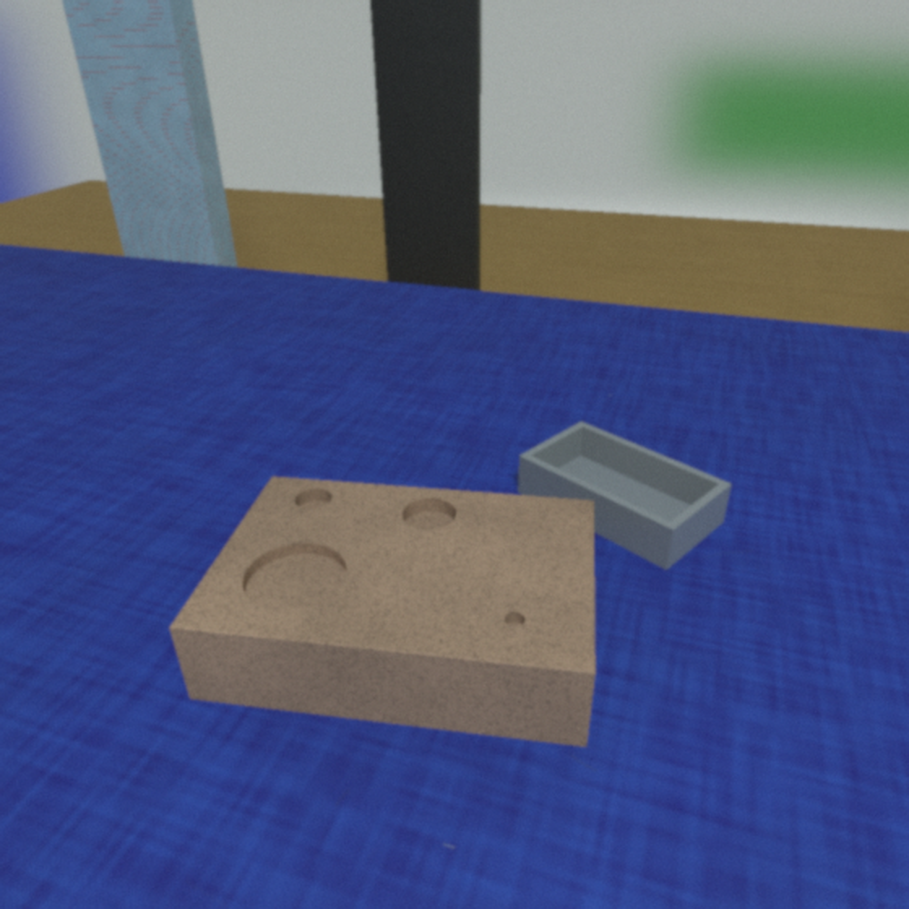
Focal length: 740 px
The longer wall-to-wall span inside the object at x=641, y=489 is 7.2cm.
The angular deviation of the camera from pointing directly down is 59°.
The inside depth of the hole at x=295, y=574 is 0.5cm.
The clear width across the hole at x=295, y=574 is 3.4cm.
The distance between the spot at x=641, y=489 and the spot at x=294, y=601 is 17.2cm.
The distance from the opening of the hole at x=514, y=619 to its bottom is 0.4cm.
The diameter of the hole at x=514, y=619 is 0.6cm.
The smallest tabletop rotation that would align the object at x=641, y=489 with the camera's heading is 44°.
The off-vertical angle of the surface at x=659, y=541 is 0°.
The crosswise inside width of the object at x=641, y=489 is 3.8cm.
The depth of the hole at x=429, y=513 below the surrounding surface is 0.6cm.
